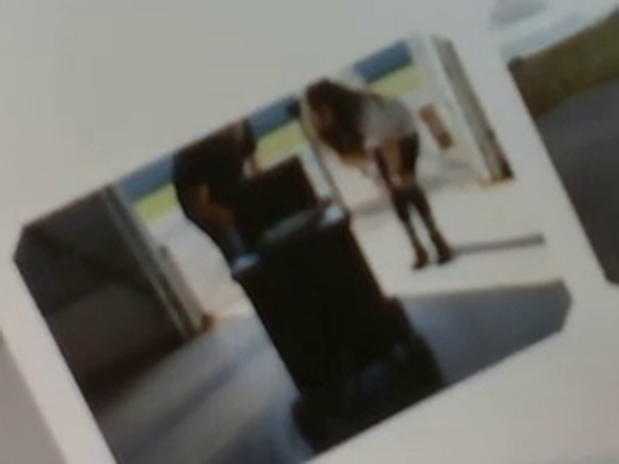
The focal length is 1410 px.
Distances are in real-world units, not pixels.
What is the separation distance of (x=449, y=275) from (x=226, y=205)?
0.065 ft

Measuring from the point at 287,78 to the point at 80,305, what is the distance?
0.026 metres

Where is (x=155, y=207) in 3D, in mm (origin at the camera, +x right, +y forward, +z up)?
(-13, 119, 2)

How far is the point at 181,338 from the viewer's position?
0.120m

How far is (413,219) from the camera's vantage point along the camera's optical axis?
120 millimetres

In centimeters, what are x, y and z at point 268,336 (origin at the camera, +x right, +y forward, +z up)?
(-0.3, 12.0, -0.9)

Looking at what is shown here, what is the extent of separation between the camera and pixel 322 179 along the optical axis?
0.119m

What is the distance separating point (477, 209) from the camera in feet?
0.394

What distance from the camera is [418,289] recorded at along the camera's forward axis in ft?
0.394

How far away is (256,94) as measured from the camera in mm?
118

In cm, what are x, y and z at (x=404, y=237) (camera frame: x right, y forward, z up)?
(0.8, 12.0, -0.1)

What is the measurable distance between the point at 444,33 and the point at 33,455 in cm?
4.9

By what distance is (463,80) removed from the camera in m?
0.119

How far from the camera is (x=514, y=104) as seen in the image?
11.9cm

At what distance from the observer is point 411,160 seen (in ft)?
0.391
